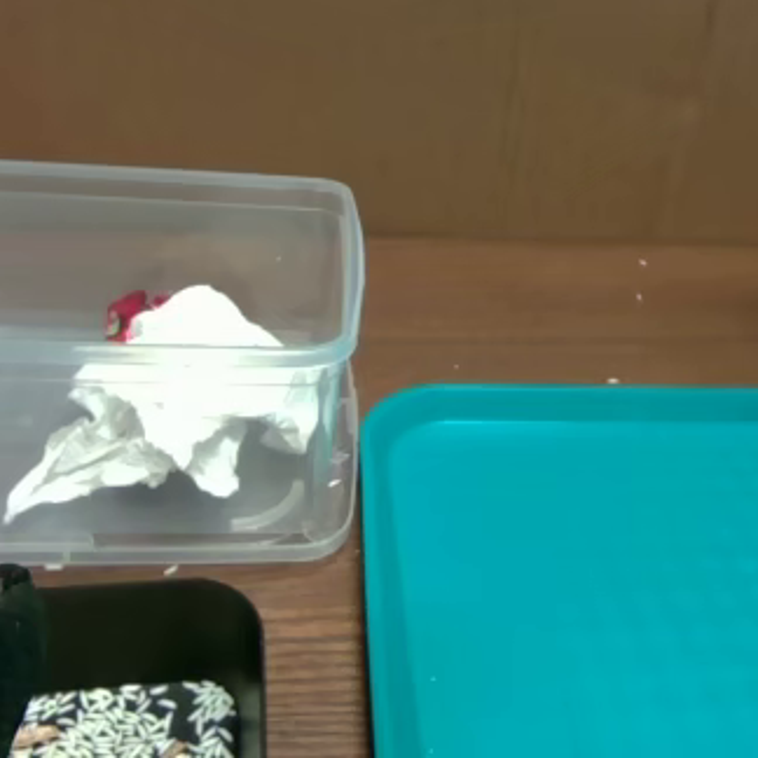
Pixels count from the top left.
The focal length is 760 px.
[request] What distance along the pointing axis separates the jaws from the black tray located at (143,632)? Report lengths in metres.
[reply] It's 0.11 m.
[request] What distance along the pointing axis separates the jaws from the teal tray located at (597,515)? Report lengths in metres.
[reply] It's 0.21 m.
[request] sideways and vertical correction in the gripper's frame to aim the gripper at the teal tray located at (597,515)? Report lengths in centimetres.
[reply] It's 9 cm right and 16 cm down.
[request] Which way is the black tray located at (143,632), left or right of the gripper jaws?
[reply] My answer: left.
